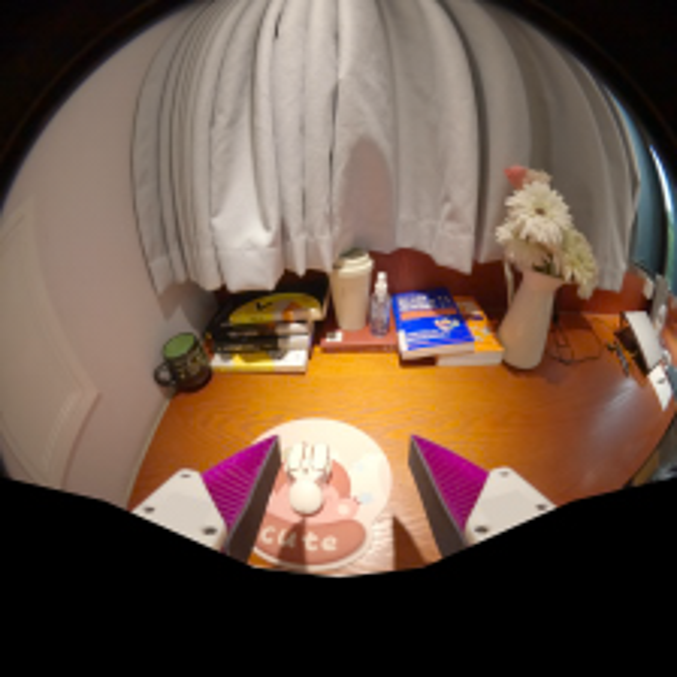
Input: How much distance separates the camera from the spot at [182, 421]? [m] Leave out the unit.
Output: 0.428
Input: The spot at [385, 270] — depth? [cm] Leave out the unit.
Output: 60.4
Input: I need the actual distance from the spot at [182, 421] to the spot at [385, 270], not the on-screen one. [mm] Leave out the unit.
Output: 550
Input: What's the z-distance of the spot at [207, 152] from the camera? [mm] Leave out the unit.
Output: 287
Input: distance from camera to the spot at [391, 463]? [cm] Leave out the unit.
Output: 35.1
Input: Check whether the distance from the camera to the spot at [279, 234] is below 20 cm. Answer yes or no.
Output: no
